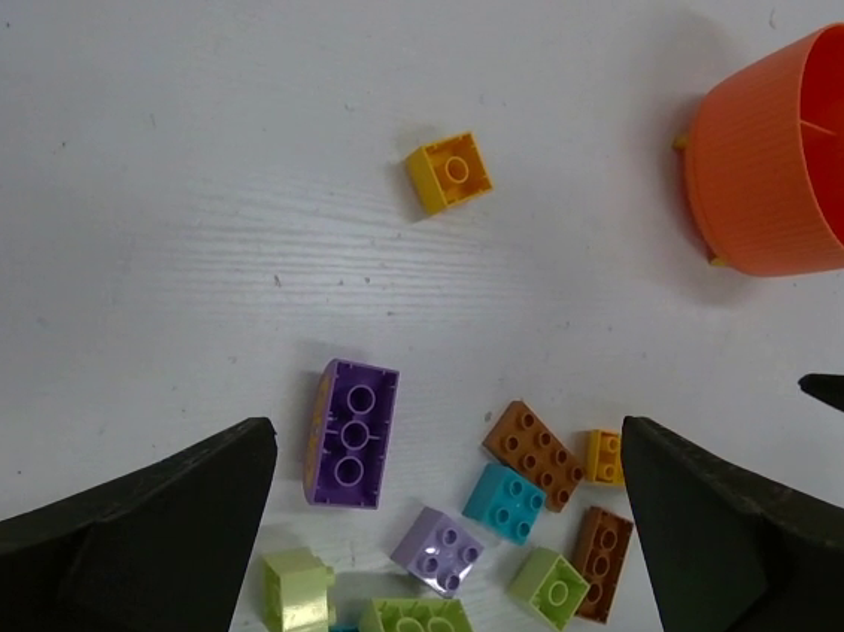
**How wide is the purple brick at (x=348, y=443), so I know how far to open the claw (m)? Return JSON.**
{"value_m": 0.03}

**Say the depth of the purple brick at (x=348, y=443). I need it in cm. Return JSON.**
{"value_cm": 26}

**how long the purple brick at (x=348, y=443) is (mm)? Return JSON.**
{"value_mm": 63}

